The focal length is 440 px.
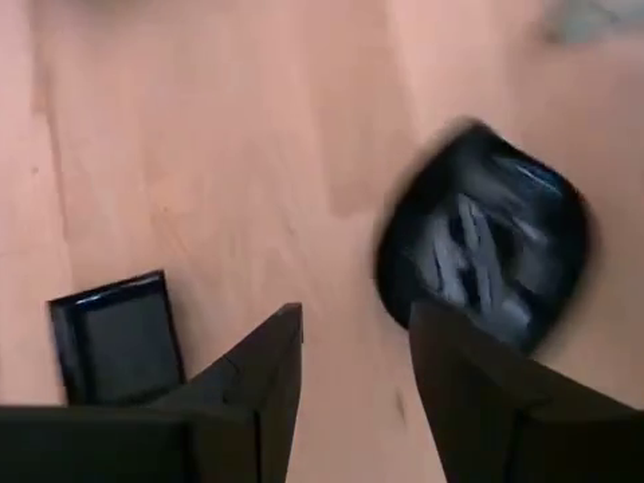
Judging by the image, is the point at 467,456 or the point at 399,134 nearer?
the point at 467,456

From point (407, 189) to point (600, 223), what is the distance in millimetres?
87

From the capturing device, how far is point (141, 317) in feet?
0.672

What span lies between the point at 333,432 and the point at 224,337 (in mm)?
67

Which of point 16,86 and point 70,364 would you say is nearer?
point 70,364

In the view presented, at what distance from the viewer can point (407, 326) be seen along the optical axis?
196 millimetres

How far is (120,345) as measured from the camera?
20.4 centimetres

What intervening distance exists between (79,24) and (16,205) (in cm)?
10.7

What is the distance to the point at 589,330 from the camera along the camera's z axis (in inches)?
7.60

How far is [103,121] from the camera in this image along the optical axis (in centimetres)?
23.0

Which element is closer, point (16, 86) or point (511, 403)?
point (511, 403)

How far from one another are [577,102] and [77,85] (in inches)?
10.12

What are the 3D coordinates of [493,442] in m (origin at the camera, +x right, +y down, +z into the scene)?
(0.026, 0.031, 0.068)

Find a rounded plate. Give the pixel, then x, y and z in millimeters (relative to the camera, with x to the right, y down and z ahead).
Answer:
(485, 255), at (70, 6, 190)

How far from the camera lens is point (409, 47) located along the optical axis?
219 millimetres

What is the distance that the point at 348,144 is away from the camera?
8.47 inches

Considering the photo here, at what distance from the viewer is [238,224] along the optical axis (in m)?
0.215

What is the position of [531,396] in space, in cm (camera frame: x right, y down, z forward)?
(3.0, 2.2, 6.2)

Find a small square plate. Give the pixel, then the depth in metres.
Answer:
[120, 340], 0.205 metres
